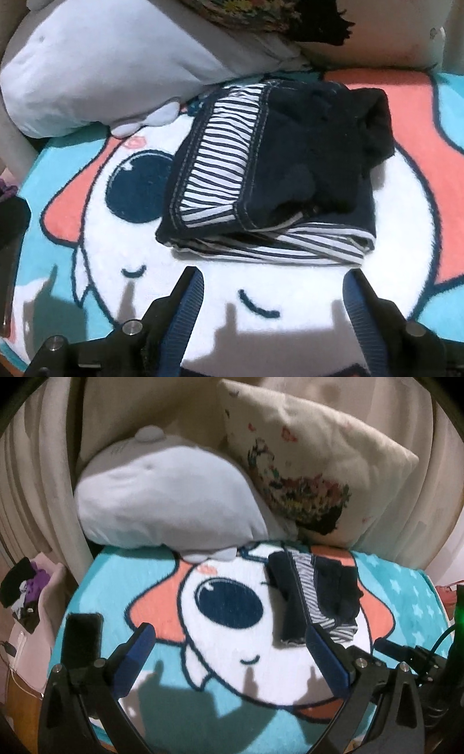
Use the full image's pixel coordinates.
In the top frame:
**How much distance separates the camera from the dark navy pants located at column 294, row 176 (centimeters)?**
Somewhere near 16.3 cm.

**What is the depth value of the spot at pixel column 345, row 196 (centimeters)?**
The camera is 15.7 cm from the spot at pixel column 345, row 196.

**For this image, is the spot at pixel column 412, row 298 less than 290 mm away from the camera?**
Yes.

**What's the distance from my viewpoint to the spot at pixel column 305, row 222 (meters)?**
Roughly 0.177 m from the viewpoint.

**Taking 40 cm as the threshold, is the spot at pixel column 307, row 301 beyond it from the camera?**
No.

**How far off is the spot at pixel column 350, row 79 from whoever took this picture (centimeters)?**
Roughly 28.1 cm.

